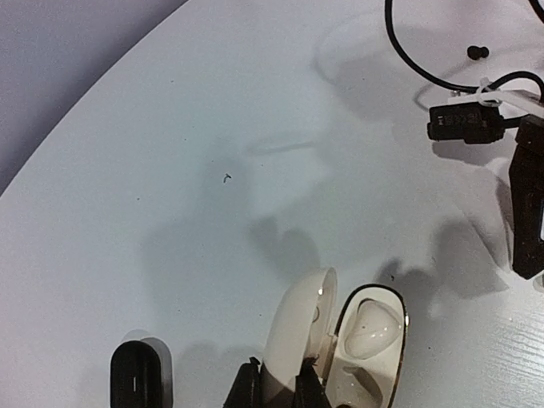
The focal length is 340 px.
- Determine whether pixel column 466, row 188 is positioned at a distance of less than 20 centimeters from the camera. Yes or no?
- no
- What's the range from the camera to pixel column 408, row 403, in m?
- 0.18 meters
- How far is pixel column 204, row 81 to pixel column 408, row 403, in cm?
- 39 centimeters
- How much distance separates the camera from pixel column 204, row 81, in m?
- 0.40 meters
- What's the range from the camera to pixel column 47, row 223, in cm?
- 34 centimeters
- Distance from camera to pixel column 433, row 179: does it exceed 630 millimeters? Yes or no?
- no
